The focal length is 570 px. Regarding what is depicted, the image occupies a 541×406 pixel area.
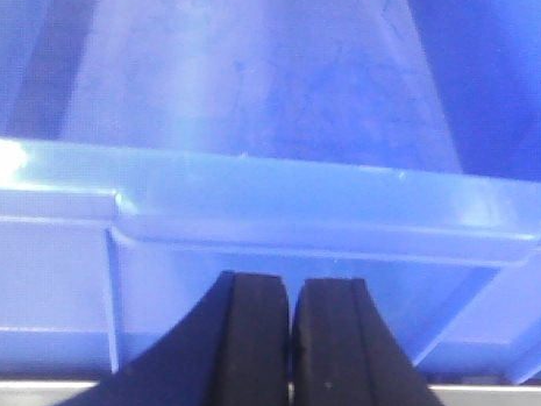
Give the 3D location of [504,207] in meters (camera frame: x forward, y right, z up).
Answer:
(0.172, 0.070, -0.001)

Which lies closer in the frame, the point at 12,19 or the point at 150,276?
the point at 150,276

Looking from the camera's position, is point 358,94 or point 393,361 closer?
point 393,361

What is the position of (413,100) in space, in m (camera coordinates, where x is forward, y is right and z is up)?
(0.461, 0.116, 0.083)

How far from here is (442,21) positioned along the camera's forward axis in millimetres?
472

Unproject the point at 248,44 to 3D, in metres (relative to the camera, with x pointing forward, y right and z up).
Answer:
(0.465, -0.018, 0.130)

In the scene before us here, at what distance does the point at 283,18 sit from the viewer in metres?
0.498

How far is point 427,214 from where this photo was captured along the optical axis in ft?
0.538

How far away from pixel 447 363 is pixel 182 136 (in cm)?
21.9

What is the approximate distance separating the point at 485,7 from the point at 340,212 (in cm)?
31.5

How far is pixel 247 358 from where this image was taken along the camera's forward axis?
9.1cm

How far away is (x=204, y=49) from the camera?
451 mm

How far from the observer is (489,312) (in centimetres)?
24.6

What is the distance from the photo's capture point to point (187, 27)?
0.464m

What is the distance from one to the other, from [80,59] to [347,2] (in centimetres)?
25.3

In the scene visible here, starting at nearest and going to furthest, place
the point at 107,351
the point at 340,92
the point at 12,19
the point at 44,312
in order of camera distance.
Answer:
the point at 44,312, the point at 107,351, the point at 12,19, the point at 340,92

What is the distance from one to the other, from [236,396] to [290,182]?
8.6 cm

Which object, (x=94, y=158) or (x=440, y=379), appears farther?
(x=440, y=379)

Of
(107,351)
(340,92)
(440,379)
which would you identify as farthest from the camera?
(340,92)

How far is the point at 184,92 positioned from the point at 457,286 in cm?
26.4

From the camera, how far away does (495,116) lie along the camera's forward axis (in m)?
0.384

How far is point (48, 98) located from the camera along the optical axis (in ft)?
1.276

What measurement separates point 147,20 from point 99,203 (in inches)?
13.59
